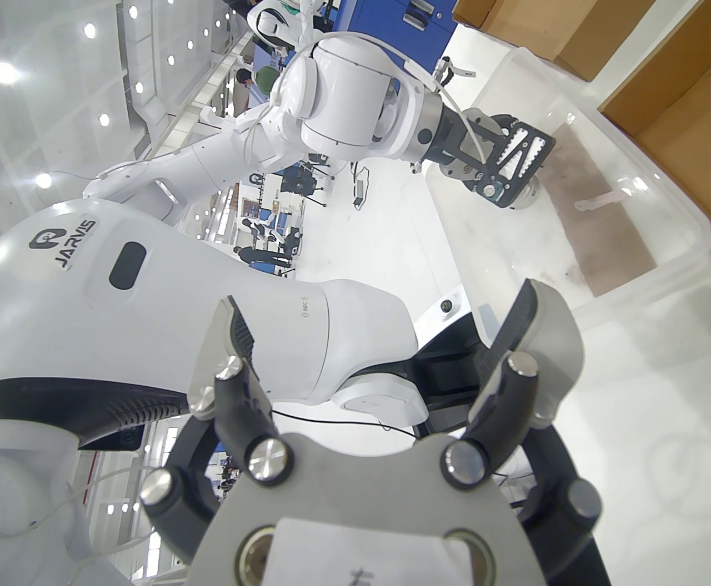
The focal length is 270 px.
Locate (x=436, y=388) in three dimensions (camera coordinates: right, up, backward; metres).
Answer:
(0.233, -0.344, -0.863)

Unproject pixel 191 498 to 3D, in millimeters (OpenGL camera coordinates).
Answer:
(-44, -55, -62)

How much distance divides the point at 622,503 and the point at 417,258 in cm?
155.5

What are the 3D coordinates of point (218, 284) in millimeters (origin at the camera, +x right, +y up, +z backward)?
(-205, -4, -366)

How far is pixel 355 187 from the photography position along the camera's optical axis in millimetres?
2798

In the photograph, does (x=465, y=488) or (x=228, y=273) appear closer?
(x=465, y=488)

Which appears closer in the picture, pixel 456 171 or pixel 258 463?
pixel 258 463

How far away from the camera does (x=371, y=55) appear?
230 millimetres

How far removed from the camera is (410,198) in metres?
1.904

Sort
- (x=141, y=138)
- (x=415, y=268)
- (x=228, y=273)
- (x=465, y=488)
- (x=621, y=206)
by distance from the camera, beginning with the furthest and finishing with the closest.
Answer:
(x=141, y=138), (x=415, y=268), (x=228, y=273), (x=621, y=206), (x=465, y=488)

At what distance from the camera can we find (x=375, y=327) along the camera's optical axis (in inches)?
19.05

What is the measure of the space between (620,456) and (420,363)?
0.691 metres

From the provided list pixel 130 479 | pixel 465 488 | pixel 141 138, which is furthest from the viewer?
pixel 141 138

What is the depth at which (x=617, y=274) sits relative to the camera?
265mm

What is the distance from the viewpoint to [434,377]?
883 millimetres

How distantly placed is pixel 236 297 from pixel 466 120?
0.354 m

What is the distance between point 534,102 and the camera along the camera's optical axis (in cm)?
34.2

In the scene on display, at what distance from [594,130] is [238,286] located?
49.4cm

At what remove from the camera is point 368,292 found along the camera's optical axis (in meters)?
0.526

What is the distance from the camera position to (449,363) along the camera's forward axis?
35.55 inches

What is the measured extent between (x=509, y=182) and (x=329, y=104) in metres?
0.181

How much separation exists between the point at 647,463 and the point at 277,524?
34.2 centimetres
